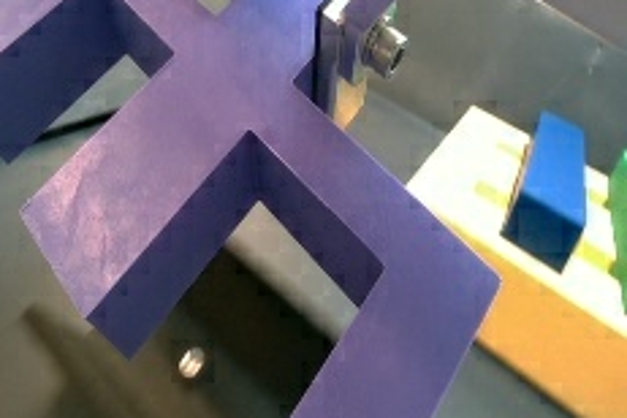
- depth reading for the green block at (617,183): 36.0cm.
